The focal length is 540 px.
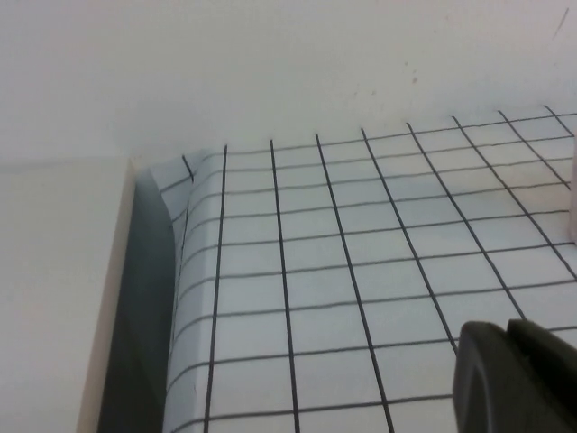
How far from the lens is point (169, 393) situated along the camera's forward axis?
355 millimetres

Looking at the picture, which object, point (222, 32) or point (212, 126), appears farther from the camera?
point (212, 126)

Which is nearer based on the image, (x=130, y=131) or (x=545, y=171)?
(x=545, y=171)

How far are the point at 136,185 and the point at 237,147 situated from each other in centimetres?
12.8

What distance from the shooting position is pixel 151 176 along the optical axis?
64.2cm

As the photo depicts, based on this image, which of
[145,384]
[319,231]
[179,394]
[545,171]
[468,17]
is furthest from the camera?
[145,384]

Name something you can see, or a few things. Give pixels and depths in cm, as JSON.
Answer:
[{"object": "beige board", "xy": [55, 299], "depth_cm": 44.9}]

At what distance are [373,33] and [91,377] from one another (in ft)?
1.398

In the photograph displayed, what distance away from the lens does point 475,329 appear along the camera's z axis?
105mm

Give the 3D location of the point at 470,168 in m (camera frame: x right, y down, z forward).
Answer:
(0.181, -0.055, 0.536)

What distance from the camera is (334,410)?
12.36 inches

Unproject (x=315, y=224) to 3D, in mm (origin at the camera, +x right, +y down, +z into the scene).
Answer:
(27, 0, 478)

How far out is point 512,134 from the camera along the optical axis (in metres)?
0.584

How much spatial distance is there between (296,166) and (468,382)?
0.478 meters

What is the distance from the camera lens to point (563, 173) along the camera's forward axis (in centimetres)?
51.0

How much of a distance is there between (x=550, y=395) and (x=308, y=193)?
0.444m

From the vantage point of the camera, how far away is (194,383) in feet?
1.118

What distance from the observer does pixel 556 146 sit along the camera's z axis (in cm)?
55.4
